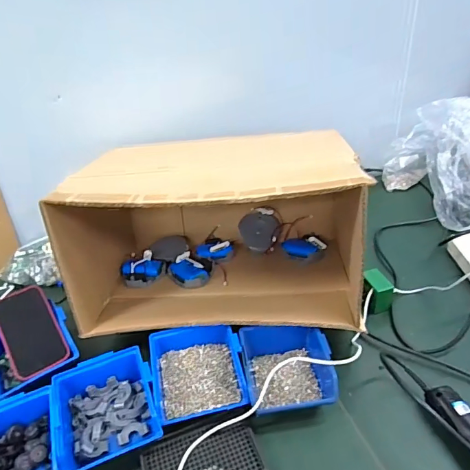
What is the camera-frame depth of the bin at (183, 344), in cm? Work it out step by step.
Edge pixels: (189, 326), (204, 415)
Real size parallel to the image plane ≈ 12.2 cm
Apparent size = √((204 - 189)² + (415 - 326)²) = 90 px
Focal length ≈ 410 px
Depth = focal length · real size / apparent size = 410 · 12.2 / 90 = 55.6 cm
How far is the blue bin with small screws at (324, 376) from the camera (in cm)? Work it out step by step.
Edge pixels: (244, 371), (336, 371)
Real size parallel to the image plane ≈ 12.5 cm
Apparent size = 336 - 244 = 92 px
Depth = focal length · real size / apparent size = 410 · 12.5 / 92 = 55.7 cm
